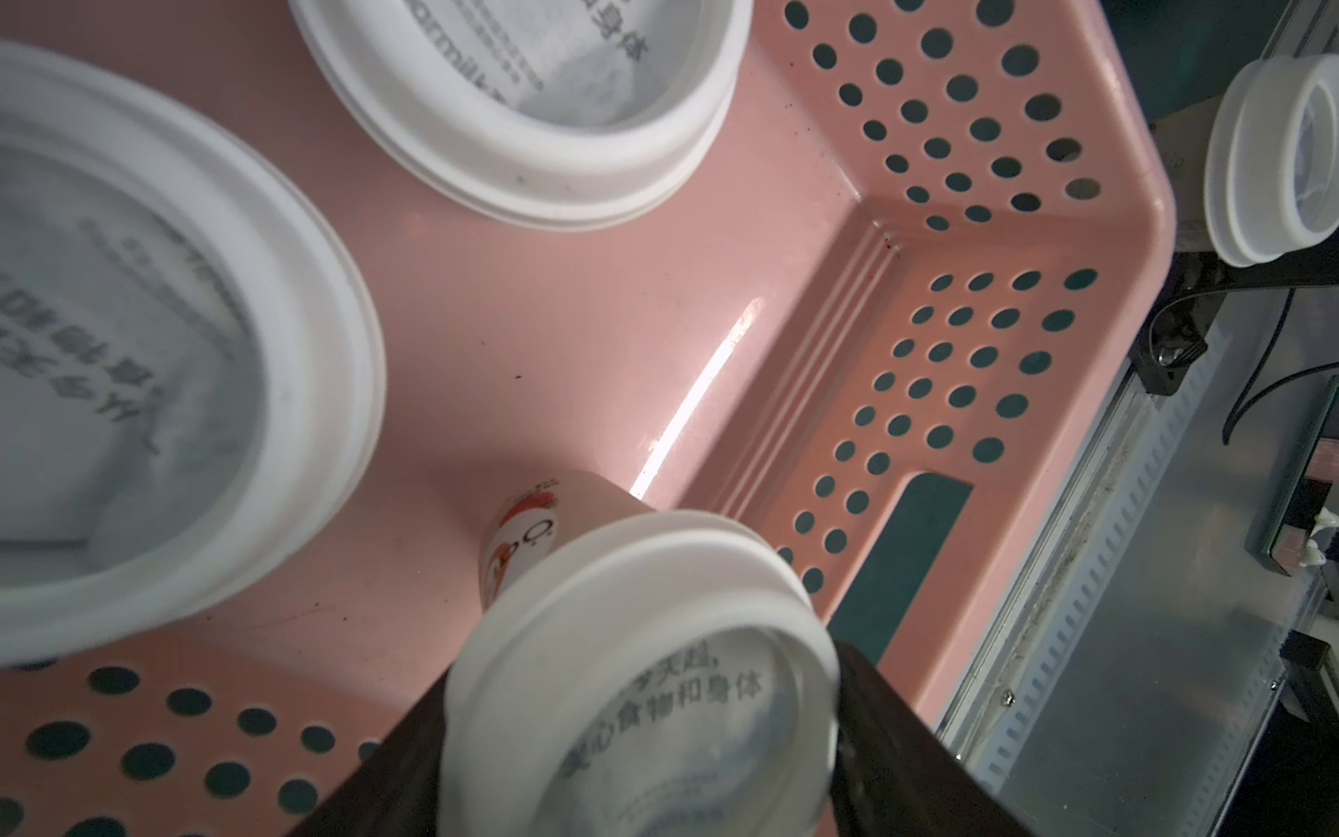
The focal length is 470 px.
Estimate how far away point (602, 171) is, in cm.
7.7
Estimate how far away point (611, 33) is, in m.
0.076
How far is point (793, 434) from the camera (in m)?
0.190
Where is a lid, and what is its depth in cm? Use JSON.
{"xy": [597, 690], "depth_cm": 6.5}
